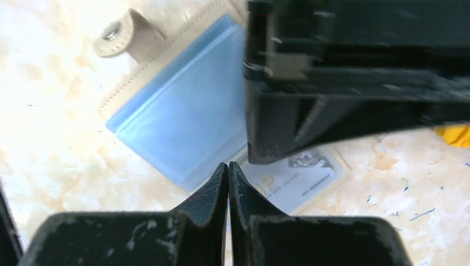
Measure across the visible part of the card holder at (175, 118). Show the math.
Real size ≈ 8.6 cm
Edge pixels: (155, 38), (226, 161)
Apparent size = √((226 - 155)² + (161 - 38)²) = 142 px
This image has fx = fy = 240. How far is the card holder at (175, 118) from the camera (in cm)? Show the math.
Depth = focal length · real size / apparent size = 240 · 8.6 / 142 = 14.5 cm
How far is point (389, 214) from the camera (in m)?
0.212
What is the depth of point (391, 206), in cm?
20.9
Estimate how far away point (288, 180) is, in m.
0.174
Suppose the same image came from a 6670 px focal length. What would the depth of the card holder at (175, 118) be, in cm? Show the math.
Depth = focal length · real size / apparent size = 6670 · 8.6 / 142 = 404.0 cm
